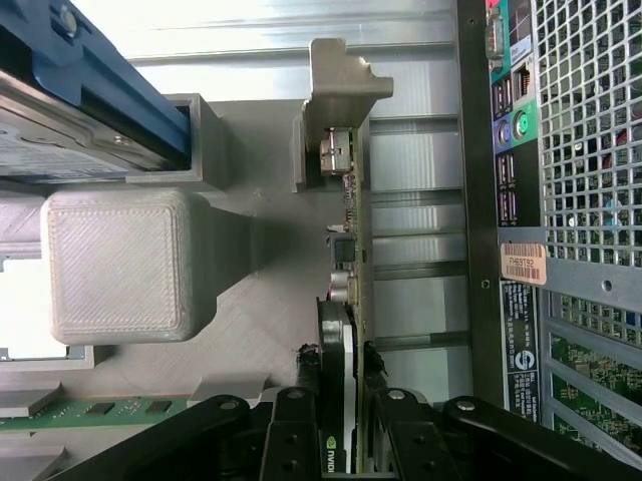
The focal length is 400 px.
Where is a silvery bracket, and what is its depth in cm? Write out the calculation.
Location: (335, 99)
Endpoints: (311, 94), (391, 94)
Size in the image = 391 - 311 = 80 px
Physical size ≈ 1.9 cm
Depth = focal length × physical size / size in the image = 400 × 1.9 / 80 = 9.5 cm
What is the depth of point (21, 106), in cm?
9.0
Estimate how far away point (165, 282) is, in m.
0.070
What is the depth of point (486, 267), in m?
0.203
